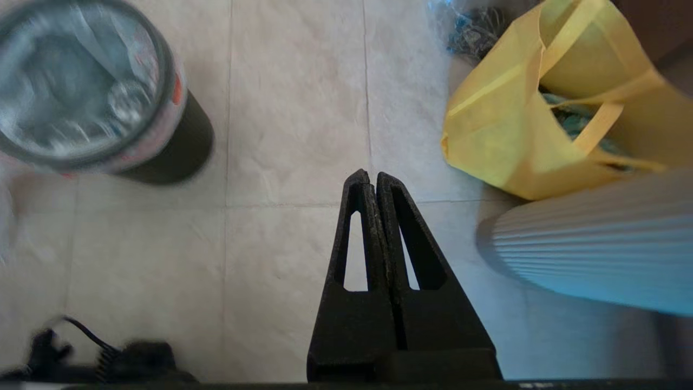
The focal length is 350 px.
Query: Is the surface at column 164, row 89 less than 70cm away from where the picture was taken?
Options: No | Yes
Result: Yes
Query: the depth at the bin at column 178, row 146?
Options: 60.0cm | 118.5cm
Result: 60.0cm
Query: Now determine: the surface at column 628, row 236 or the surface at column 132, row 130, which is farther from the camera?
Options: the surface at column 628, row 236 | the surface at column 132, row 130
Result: the surface at column 132, row 130
